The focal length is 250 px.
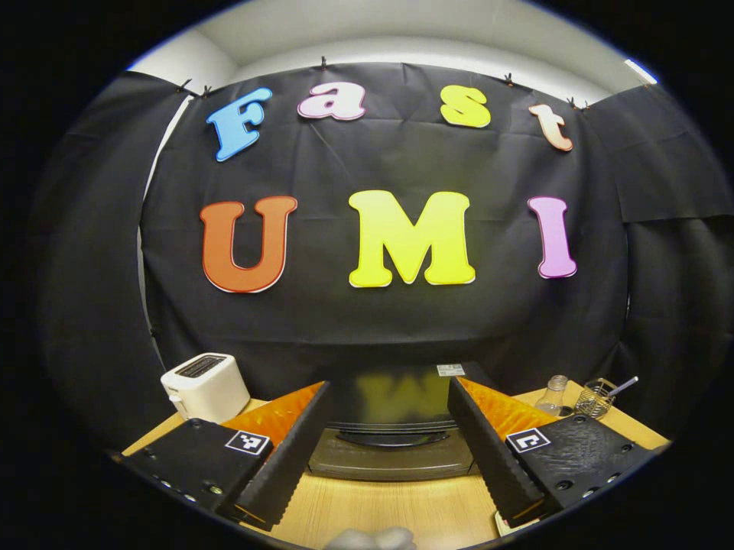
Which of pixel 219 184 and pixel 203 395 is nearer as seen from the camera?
pixel 203 395

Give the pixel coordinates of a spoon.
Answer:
(626, 384)

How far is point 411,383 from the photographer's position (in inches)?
13.05

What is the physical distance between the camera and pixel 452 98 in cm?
56.7

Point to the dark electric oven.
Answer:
(391, 451)

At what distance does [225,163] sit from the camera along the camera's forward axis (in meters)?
0.585

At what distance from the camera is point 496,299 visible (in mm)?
565

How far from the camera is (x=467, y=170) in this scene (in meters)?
0.585

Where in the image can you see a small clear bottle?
(554, 395)

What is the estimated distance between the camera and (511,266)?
56.9 cm

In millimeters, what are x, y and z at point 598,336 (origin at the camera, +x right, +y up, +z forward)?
(793, -241, 533)

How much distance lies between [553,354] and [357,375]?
61.8 cm

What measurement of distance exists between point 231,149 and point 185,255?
1.274 ft

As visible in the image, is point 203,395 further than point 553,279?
No

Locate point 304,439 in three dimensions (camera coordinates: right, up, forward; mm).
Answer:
(-31, -85, 86)

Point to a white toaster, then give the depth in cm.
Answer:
[205,386], 35.8 cm

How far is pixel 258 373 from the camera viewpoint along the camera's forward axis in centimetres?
55.9

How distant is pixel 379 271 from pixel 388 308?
4.00 inches

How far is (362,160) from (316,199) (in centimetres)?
17.0

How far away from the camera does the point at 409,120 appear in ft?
1.903
